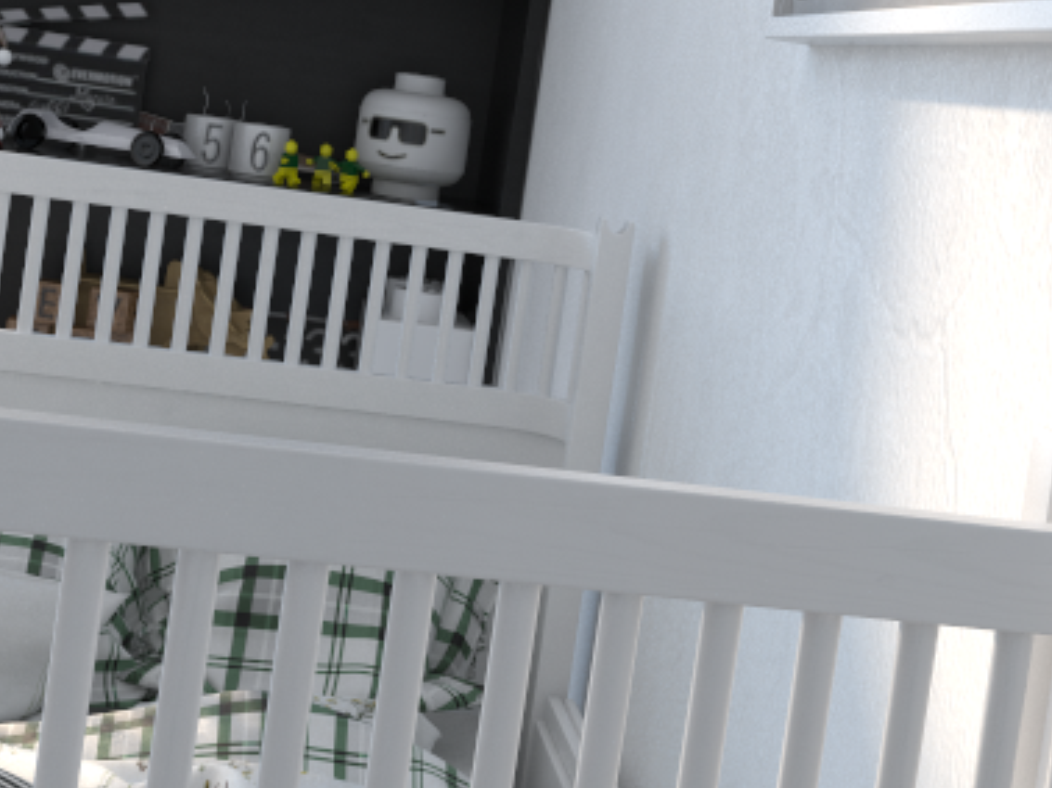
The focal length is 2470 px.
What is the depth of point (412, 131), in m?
3.048
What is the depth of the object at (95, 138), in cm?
299.2
